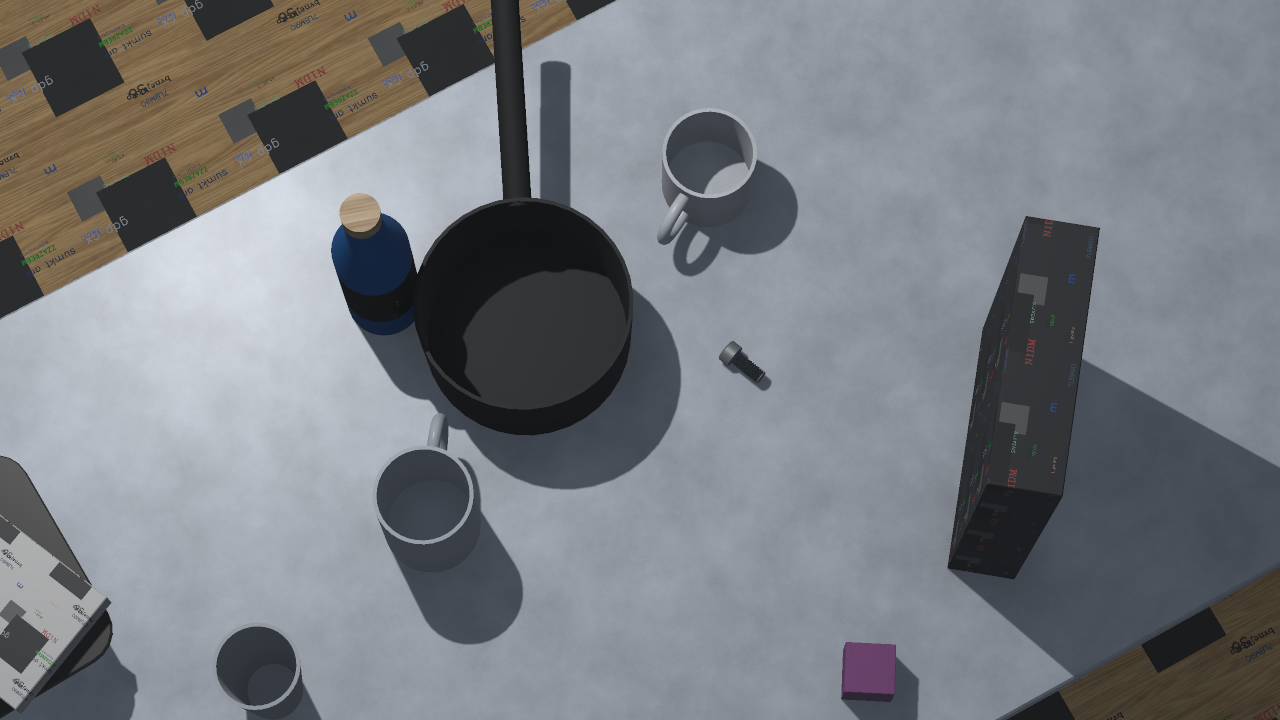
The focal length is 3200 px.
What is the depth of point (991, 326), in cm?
244.7
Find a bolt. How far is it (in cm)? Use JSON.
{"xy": [741, 361], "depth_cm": 253.6}
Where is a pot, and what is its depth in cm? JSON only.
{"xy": [523, 289], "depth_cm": 256.1}
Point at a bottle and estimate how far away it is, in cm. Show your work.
Position in the image: (374, 266)
Edge pixels: (338, 275), (411, 251)
Apparent span = √((411 - 338)² + (275 - 251)²) = 77 px
Actual span ≈ 5.8 cm
Distance = focal length · actual span / apparent span = 3200 · 5.8 / 77 = 241.0 cm
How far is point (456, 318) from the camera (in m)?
2.555
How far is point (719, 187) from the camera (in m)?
2.583
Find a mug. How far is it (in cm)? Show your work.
Position in the image: (706, 170)
Edge pixels: (705, 226), (712, 108)
Apparent span = √((712 - 705)² + (226 - 108)²) = 118 px
Actual span ≈ 9.6 cm
Distance = focal length · actual span / apparent span = 3200 · 9.6 / 118 = 260.3 cm
